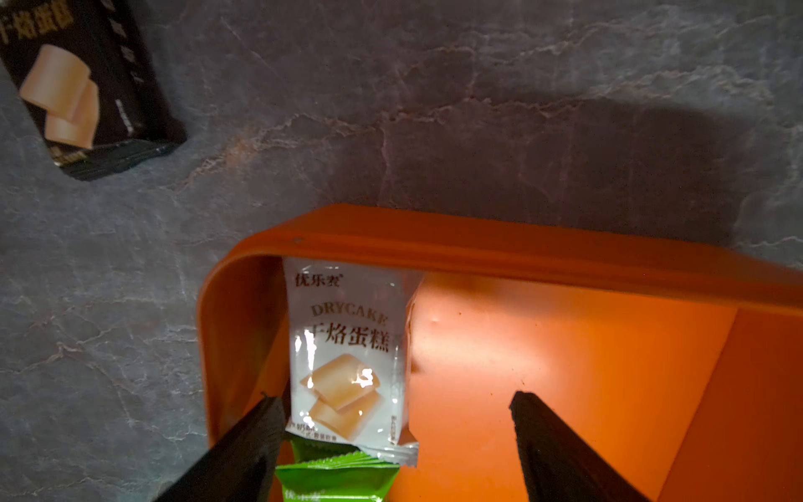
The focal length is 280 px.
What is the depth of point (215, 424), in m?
0.079
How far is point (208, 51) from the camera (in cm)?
11.0
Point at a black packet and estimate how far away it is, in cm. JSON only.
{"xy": [73, 55], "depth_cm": 10.1}
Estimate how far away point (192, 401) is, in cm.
15.5
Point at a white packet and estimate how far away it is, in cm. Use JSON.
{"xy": [347, 302], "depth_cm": 9.5}
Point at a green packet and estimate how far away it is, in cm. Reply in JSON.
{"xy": [347, 476], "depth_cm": 11.7}
